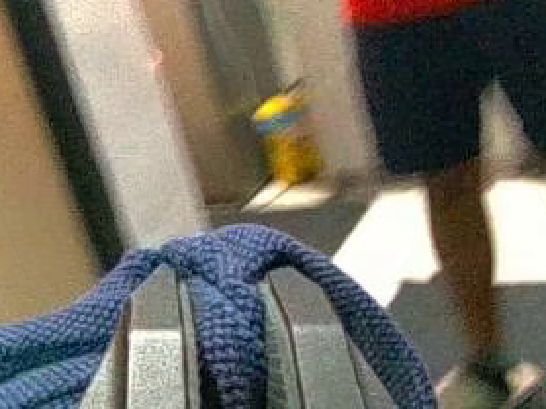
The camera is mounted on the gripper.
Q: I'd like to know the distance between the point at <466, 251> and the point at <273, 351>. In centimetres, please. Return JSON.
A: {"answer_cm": 109}
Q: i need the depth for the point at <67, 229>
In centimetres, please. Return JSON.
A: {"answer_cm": 104}
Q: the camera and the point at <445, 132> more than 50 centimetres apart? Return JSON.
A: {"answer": true}
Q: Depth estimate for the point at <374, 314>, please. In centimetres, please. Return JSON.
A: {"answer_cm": 11}
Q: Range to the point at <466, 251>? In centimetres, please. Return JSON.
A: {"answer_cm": 115}
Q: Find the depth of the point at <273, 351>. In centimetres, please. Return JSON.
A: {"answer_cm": 9}
